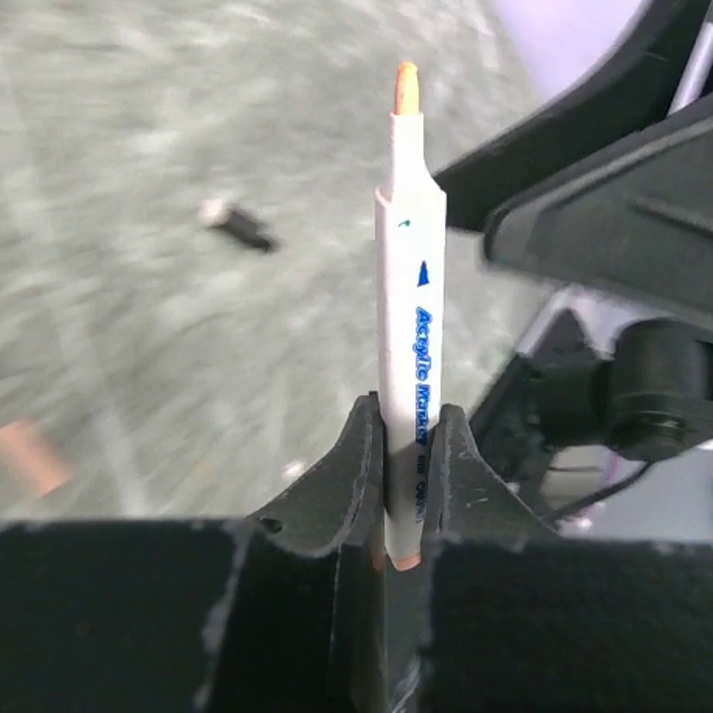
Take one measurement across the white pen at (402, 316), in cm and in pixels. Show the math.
Actual size ~ 1.2 cm
Edges: (379, 316), (442, 316)
Apparent size = 442 - 379 = 63 px
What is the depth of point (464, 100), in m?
0.494
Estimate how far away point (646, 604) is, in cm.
3.1
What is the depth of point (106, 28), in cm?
29.3
